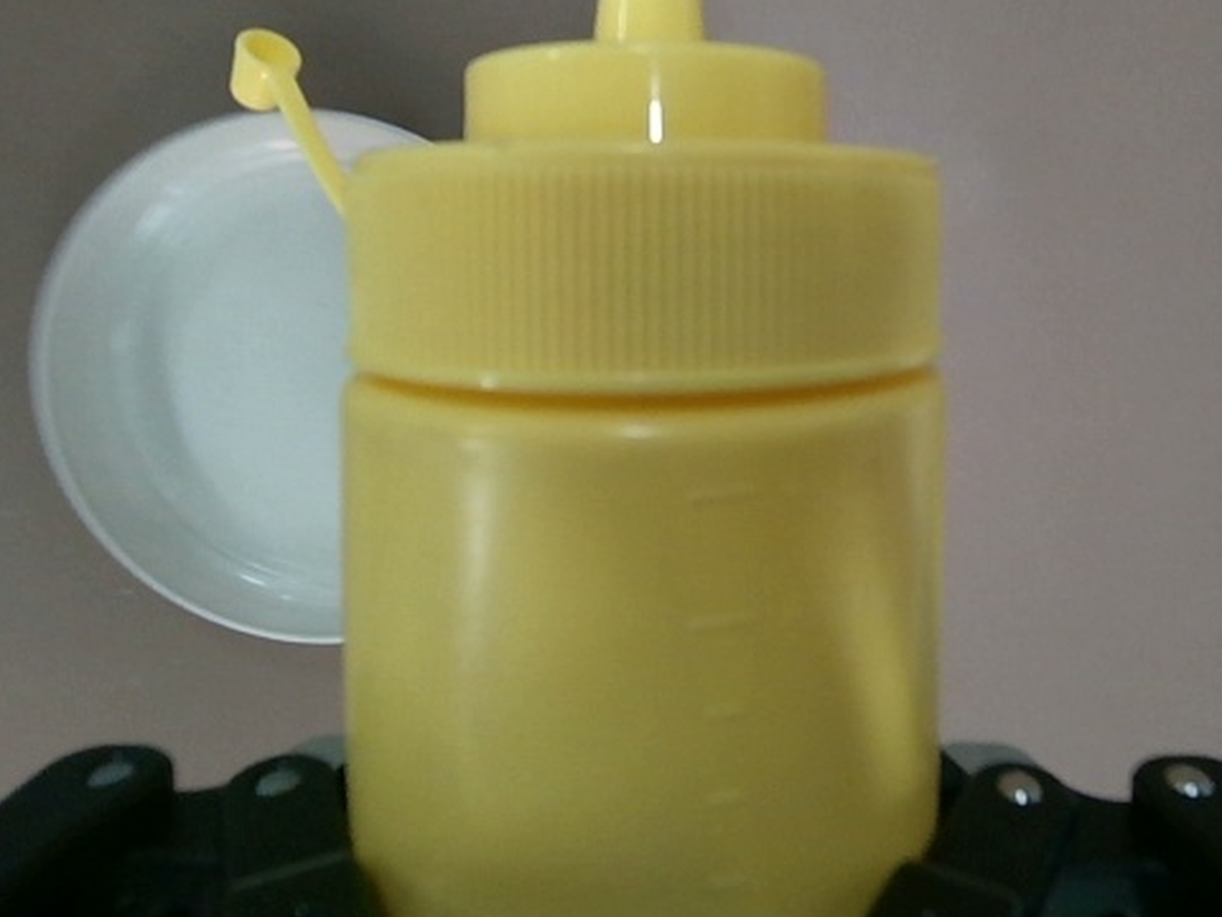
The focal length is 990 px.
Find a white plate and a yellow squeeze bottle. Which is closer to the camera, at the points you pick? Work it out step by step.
White plate: pixel (192, 304), depth: about 37.0 cm
Yellow squeeze bottle: pixel (645, 436), depth: about 7.7 cm
Compare the depths: 7.7 < 37.0
Answer: yellow squeeze bottle
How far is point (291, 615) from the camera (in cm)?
37.6
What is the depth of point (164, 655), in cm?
39.5
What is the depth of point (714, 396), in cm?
7.8
